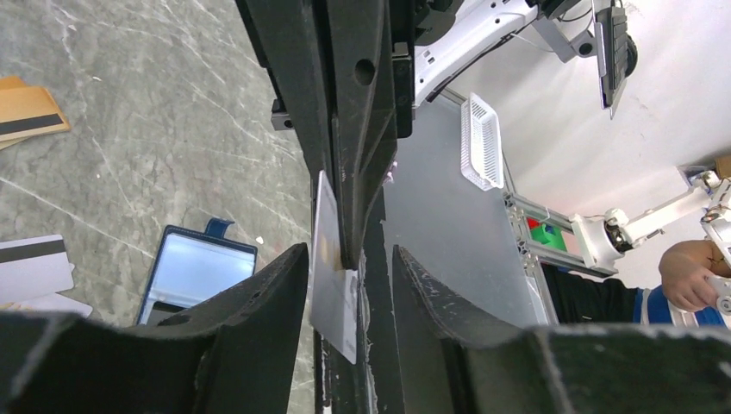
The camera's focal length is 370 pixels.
How far forward must the end effector still travel before its fingertips draw even with the white card at x=34, y=259?
86 millimetres
Fingertips to the silver-white rectangular card at x=334, y=314: how far?
25 millimetres
Does reaching the white card at x=34, y=259 mean moving the hand left or right?
left
